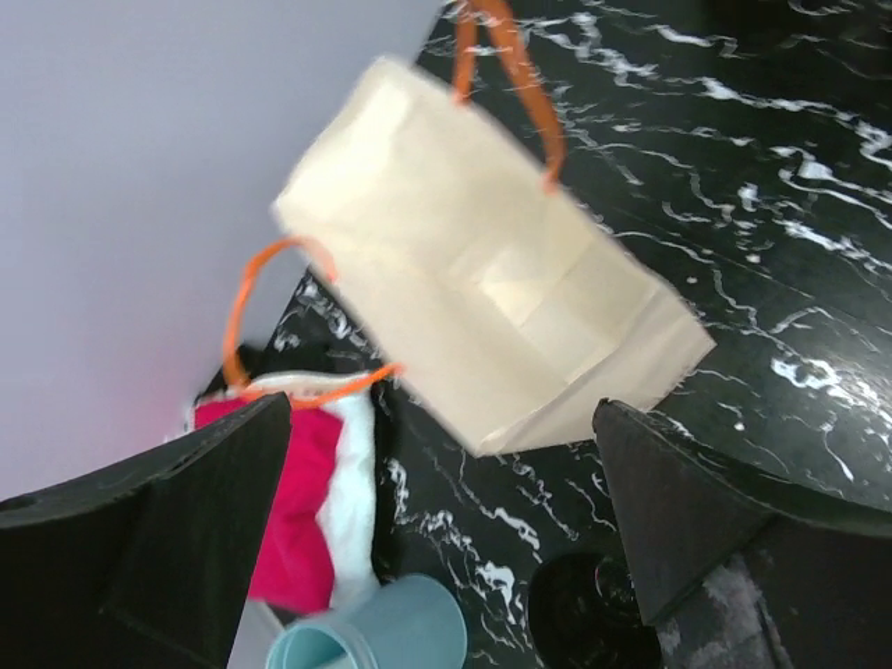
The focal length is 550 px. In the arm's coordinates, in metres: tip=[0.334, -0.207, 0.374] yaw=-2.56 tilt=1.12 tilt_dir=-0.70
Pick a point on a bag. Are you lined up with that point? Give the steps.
Bag: pixel (519, 317)
Spot straight below the gripper: (657, 430)
Offset right in the picture ≈ -0.015 m
Offset up in the picture ≈ 0.046 m
Picture right, in the arm's axes = (cos(yaw), sin(yaw)) = (cos(-2.56), sin(-2.56)) = (-0.836, -0.549)
Picture up, in the arm's axes = (-sin(yaw), cos(yaw)) = (0.549, -0.836)
Move = offset right × picture right + offset up × picture up = -0.015 × (-0.836, -0.549) + 0.046 × (0.549, -0.836) = (0.038, -0.030) m
Target = tip + move = (0.334, -0.207) + (0.038, -0.030) = (0.372, -0.237) m
Distance to move = √(0.038² + (-0.030)²) = 0.048 m
Lined up (within 0.02 m)? 0.048 ≥ 0.02, so no
